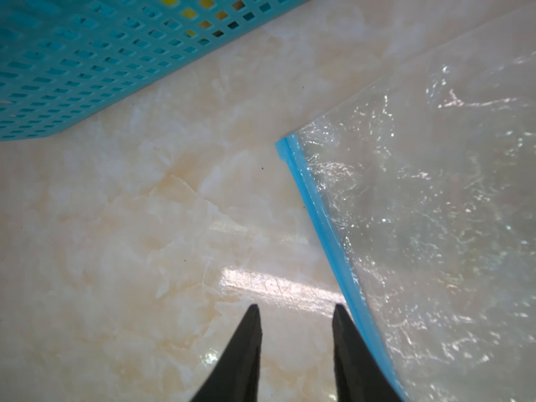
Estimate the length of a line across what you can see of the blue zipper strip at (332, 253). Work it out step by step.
Physical size ≈ 12.0 cm
Opposite edges: (284, 138), (384, 375)
Size in pixels = √((384 - 284)² + (375 - 138)²) = 257 px
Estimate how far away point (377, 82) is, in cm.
12.7
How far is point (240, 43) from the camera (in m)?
0.15
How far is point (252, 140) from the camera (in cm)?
15.1
